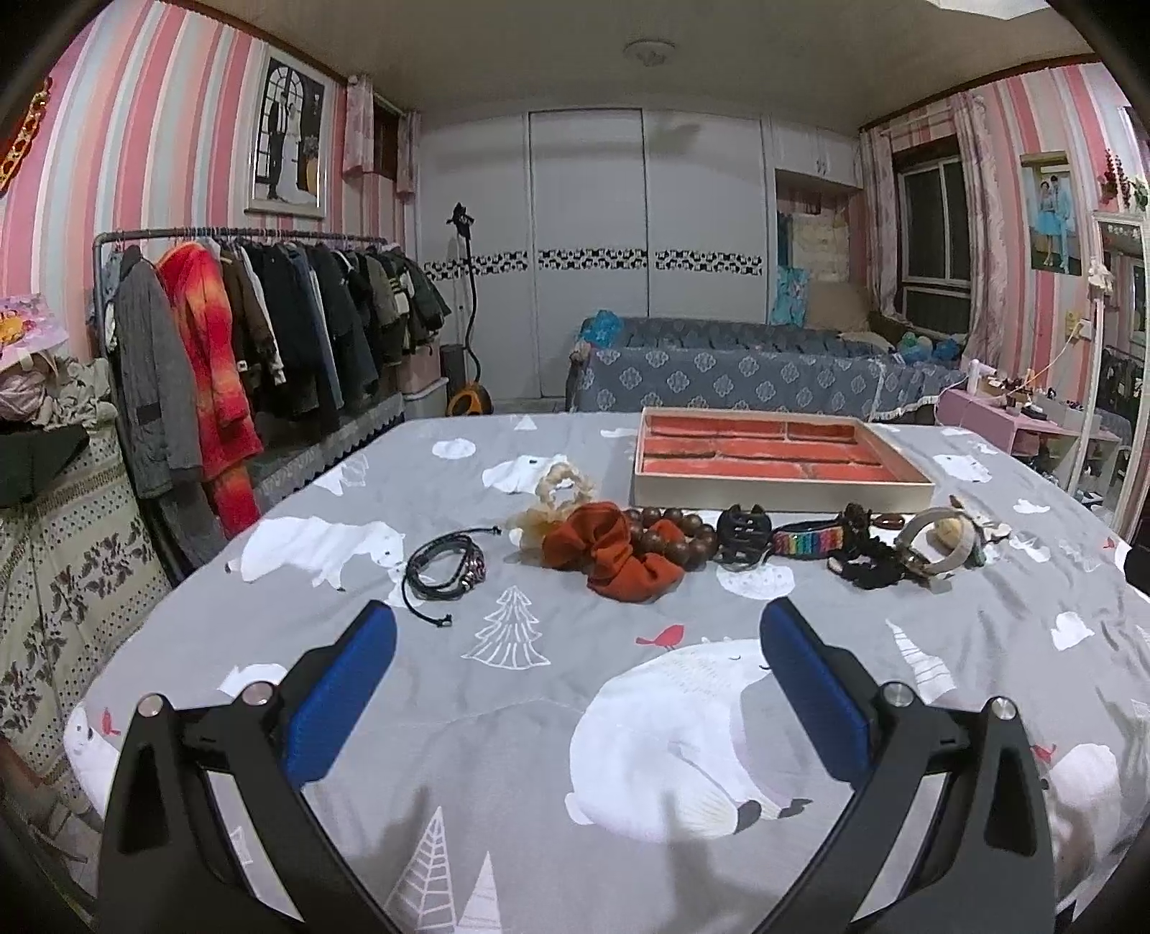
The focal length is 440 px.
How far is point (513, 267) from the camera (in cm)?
331.3
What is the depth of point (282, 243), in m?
1.361
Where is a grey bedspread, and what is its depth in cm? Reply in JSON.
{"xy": [560, 760], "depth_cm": 18.0}
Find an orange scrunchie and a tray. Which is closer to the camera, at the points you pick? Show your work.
Orange scrunchie: pixel (593, 543), depth ≈ 31.4 cm
Tray: pixel (784, 462), depth ≈ 50.4 cm
Comparison: 31.4 < 50.4
Closer: orange scrunchie
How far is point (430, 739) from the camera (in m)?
0.188
